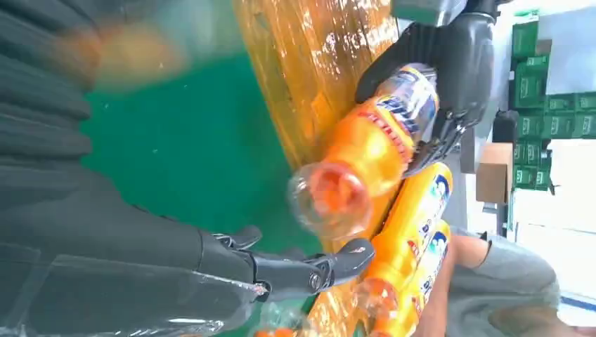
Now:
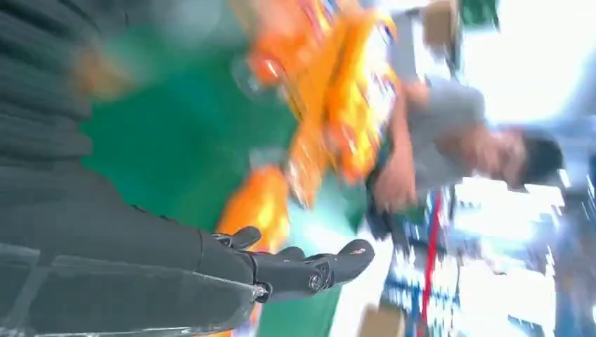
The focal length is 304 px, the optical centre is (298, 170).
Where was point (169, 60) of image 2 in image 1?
[194, 177]
